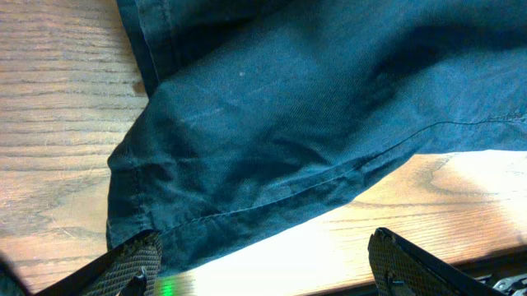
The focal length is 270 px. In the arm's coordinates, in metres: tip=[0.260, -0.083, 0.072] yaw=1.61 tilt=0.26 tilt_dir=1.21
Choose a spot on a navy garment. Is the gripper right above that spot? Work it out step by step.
Navy garment: pixel (306, 90)
Spot straight below the gripper: (242, 168)
Error right in the image ~ 0.034 m
Error up in the image ~ 0.035 m
Image right, in the arm's axes = (cos(yaw), sin(yaw)) = (cos(1.61), sin(1.61)) = (-0.039, 0.999)
Image up, in the arm's axes = (-sin(yaw), cos(yaw)) = (-0.999, -0.039)
Move = error right * image right + error up * image up = 0.034 * (-0.039, 0.999) + 0.035 * (-0.999, -0.039) = (-0.036, 0.033) m
Target = tip + move = (0.260, -0.083) + (-0.036, 0.033) = (0.224, -0.050) m
Distance to move = sqrt((-0.036)**2 + 0.033**2) = 0.049 m
Lined up (within 0.02 m)? 0.049 >= 0.02, so no
